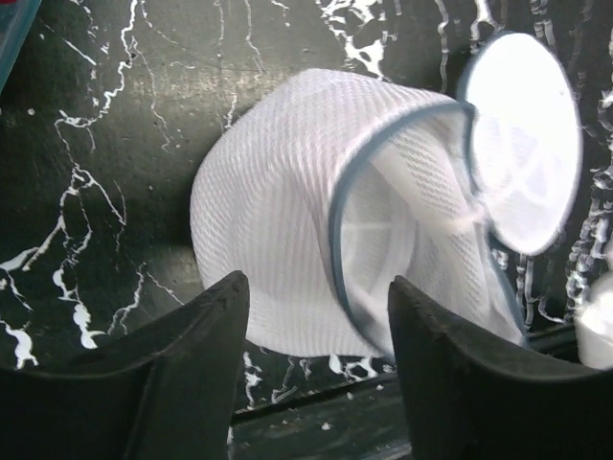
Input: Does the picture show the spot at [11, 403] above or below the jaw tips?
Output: Below.
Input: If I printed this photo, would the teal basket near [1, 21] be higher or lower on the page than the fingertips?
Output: Higher.
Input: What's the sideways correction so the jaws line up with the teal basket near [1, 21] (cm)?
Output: 11 centimetres left.
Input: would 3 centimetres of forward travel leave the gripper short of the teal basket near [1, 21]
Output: Yes.
